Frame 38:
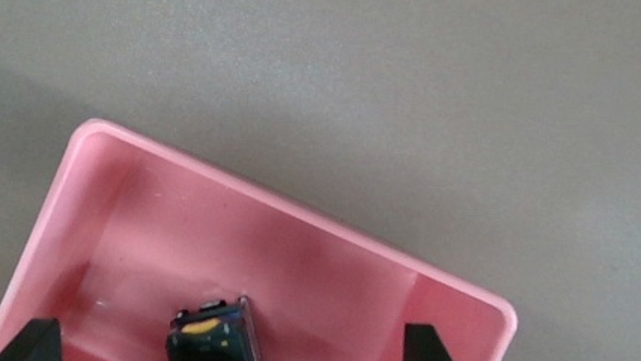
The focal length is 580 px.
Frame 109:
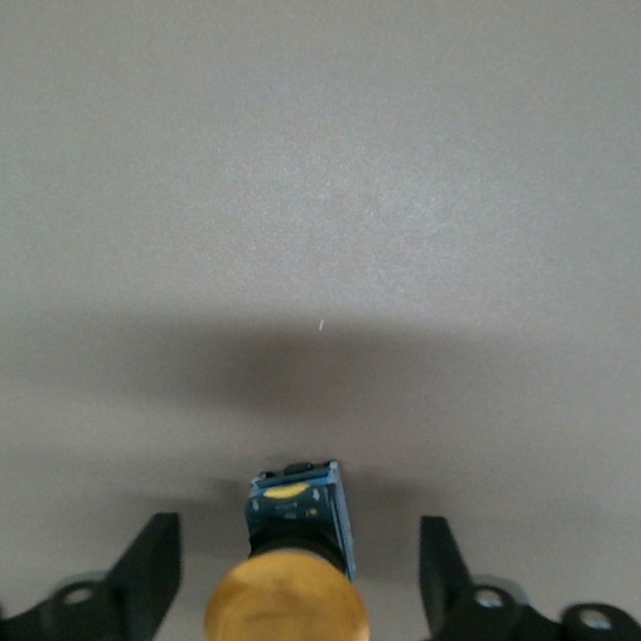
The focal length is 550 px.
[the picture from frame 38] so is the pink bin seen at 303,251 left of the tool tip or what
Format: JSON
{"estimate": false}
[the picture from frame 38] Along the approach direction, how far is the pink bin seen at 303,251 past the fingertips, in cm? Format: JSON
{"estimate_cm": 7.7}
